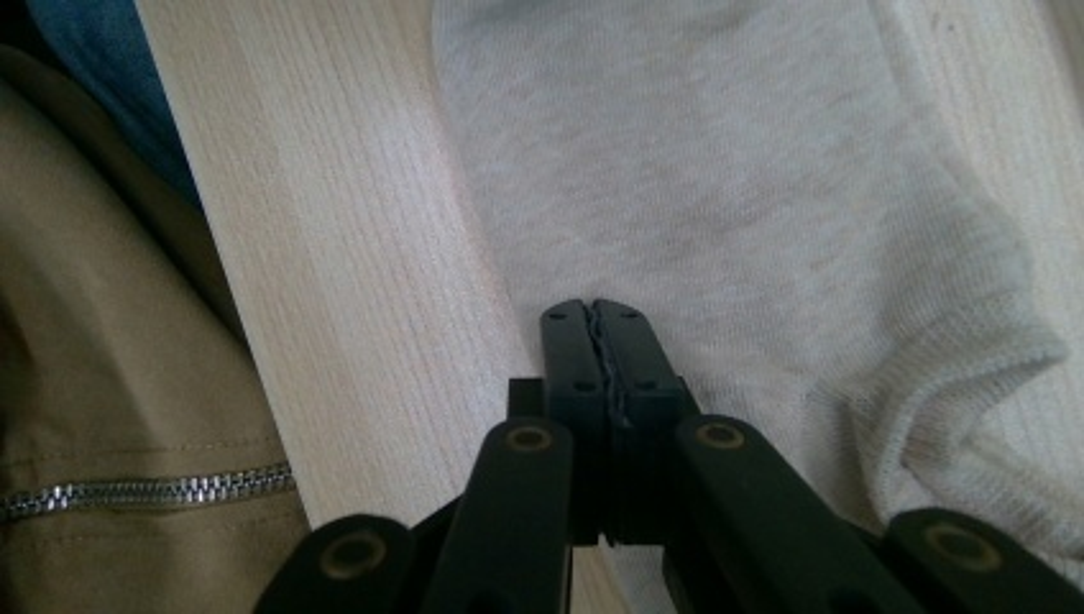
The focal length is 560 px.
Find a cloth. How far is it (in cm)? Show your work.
Position in the image: (719, 180)
Edges: (510, 292), (1029, 292)
Apparent size = 1029 - 510 = 519 px
Real size ~ 9.4 cm
Depth = focal length * real size / apparent size = 560 * 9.4 / 519 = 10.1 cm
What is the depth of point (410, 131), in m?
0.118
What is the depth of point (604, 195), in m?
0.107
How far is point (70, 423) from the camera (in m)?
0.146
